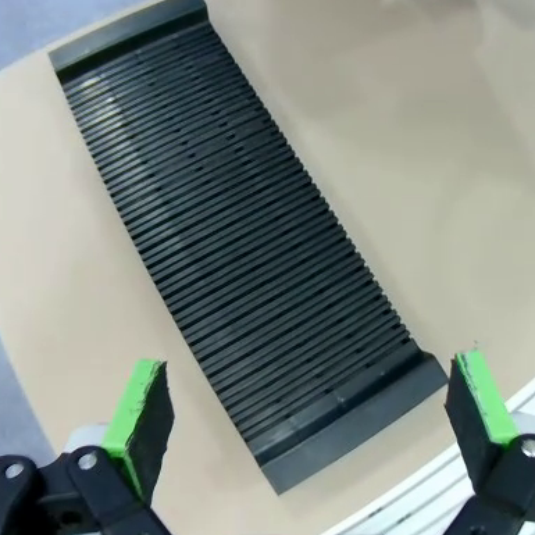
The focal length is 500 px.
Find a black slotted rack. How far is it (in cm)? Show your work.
Location: (310, 361)
Edges: (154, 280), (312, 182)
Size in the image = sqrt((312 - 154)^2 + (280 - 182)^2) = 186 px
True size ≈ 17.5 cm
Depth = focal length * true size / size in the image = 500 * 17.5 / 186 = 47.0 cm
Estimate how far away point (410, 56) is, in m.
0.577
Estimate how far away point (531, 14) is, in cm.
64.1
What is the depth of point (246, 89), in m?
0.505
